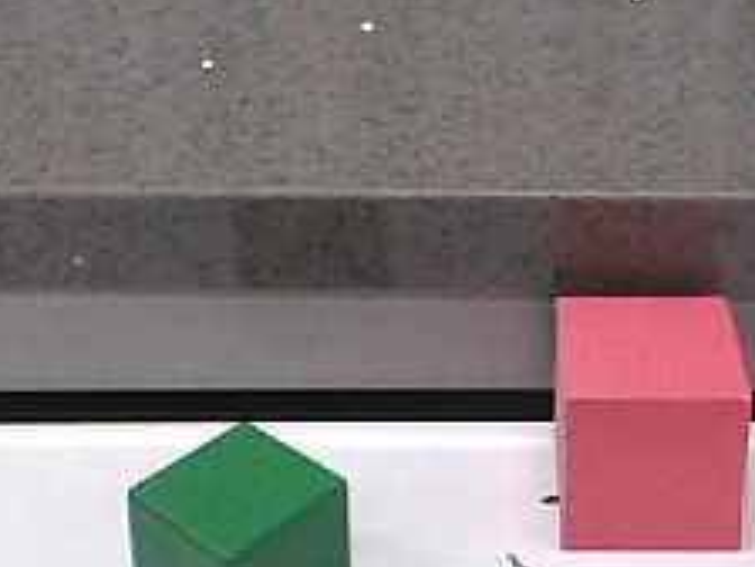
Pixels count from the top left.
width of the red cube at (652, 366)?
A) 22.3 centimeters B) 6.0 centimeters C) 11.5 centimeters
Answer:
B
